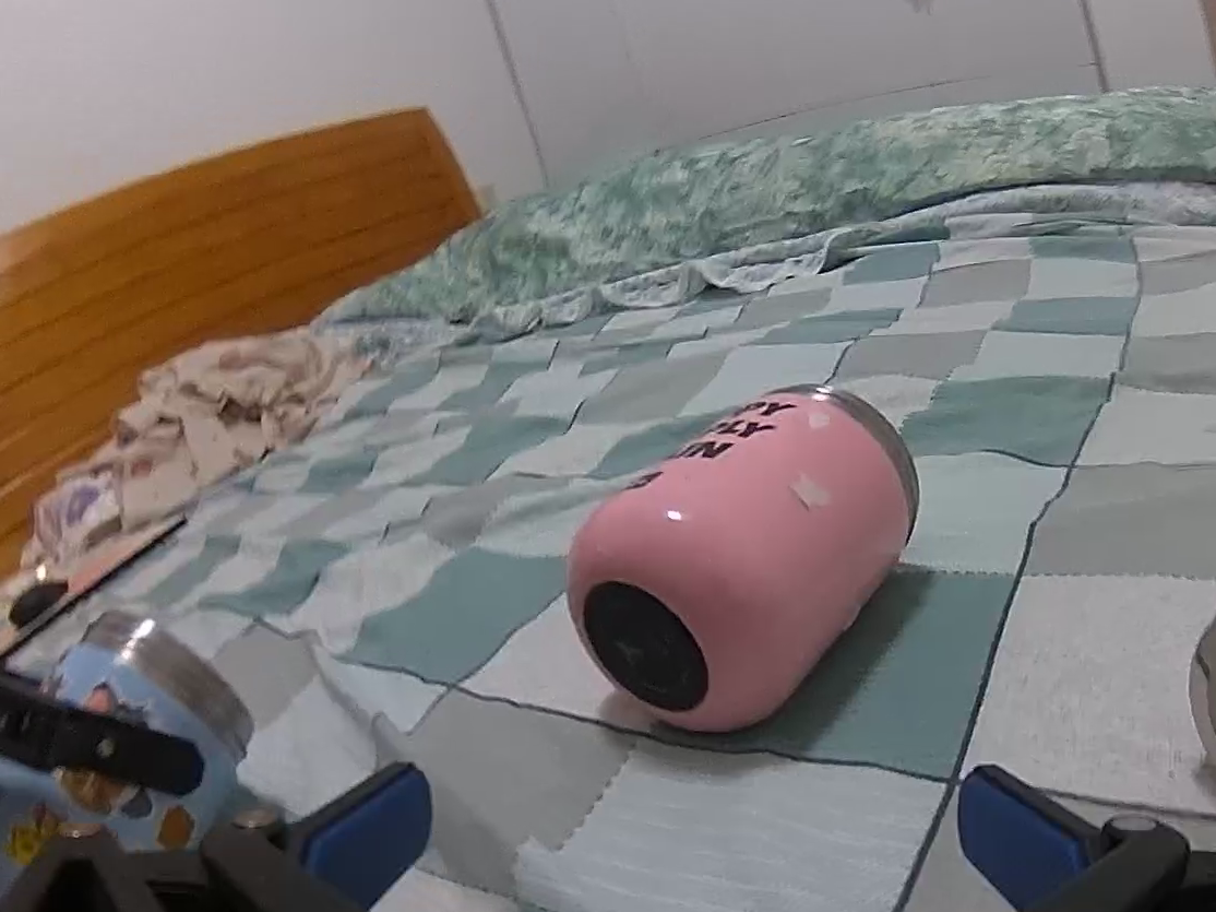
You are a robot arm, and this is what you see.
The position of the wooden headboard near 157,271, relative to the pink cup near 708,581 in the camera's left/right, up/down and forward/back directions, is 113.8 cm to the left, 64.4 cm up and 112.1 cm forward.
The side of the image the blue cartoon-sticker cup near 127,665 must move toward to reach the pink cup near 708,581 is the right.
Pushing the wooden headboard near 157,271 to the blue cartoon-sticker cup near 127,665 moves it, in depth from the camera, closer
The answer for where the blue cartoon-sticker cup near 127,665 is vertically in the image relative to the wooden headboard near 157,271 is down.
